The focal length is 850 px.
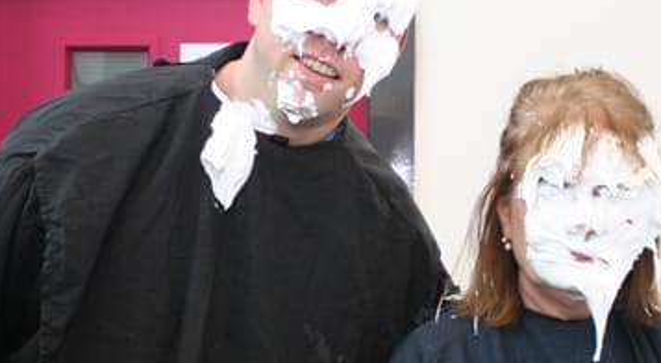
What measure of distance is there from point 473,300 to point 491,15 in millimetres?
989

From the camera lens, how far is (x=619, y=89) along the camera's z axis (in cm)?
103

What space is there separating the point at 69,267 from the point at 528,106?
22.8 inches

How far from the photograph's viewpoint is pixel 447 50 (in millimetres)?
1891

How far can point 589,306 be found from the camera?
3.22ft

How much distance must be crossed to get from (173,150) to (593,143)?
0.50 meters

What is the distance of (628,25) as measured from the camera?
188cm

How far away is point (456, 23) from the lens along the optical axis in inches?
74.5

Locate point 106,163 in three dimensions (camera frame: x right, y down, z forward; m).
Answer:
(-0.27, -0.02, 1.02)

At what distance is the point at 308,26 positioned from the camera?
1037mm

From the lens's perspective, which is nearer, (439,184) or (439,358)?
(439,358)

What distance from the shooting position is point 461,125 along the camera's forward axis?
6.22ft

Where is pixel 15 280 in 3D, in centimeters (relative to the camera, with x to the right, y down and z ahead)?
(-37, 12, 101)

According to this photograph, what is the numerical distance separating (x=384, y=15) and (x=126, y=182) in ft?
1.25

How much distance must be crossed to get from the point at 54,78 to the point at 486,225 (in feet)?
4.31

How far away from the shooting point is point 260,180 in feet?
3.53

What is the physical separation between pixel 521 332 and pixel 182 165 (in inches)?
18.2

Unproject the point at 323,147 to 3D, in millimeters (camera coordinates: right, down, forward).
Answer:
(-10, -45, 1128)

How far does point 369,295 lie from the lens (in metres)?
1.13

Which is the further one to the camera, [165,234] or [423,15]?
[423,15]

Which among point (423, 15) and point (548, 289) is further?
point (423, 15)
